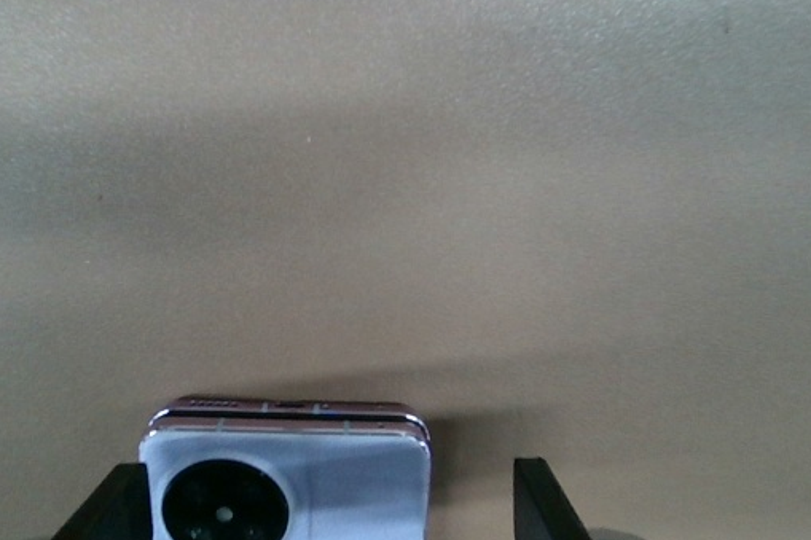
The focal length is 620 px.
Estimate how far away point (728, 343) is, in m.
0.163
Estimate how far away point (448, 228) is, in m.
0.154
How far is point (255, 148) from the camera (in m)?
0.149
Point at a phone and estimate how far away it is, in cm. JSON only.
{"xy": [290, 502], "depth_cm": 15.1}
